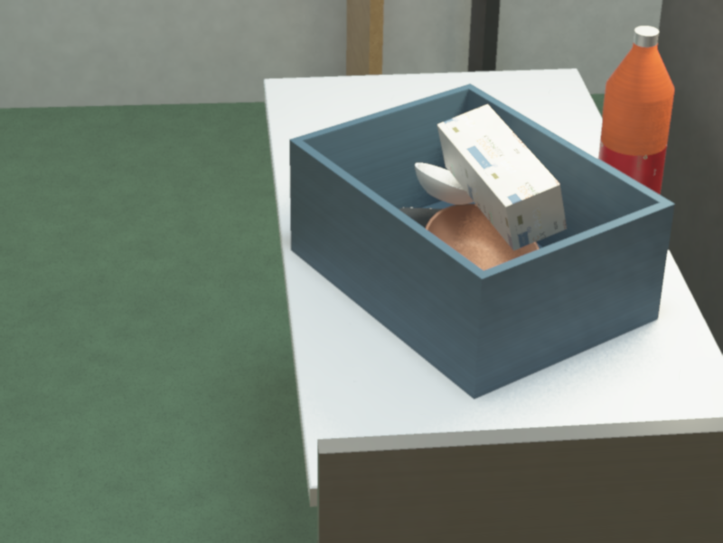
> farther from camera: the bowl @ 441,185 than the spot at 177,183?
no
> farther from camera: the box @ 502,177 than the spot at 106,281?
no
> farther from camera: the spot at 311,32 than the spot at 338,204?
yes
